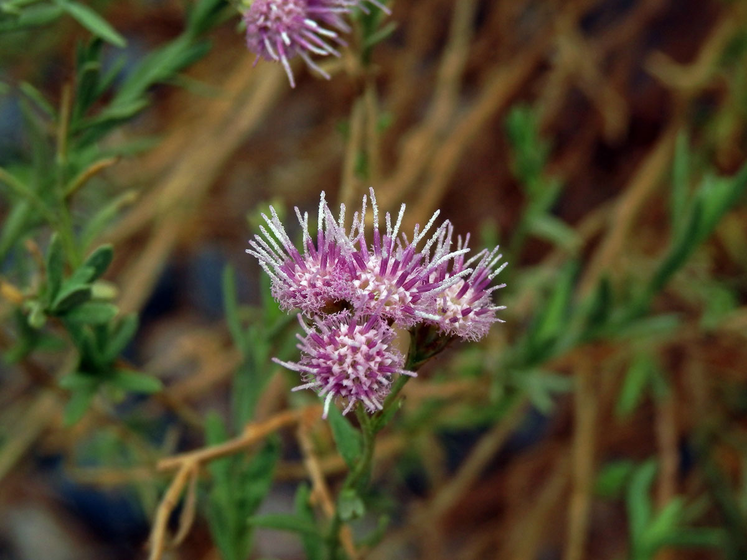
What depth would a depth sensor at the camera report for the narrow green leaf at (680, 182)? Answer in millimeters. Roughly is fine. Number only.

183

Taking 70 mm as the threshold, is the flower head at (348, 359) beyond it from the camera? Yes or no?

yes

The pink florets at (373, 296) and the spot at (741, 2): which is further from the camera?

spot at (741, 2)

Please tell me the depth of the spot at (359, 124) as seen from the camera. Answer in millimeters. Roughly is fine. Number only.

173

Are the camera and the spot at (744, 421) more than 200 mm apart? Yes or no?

yes

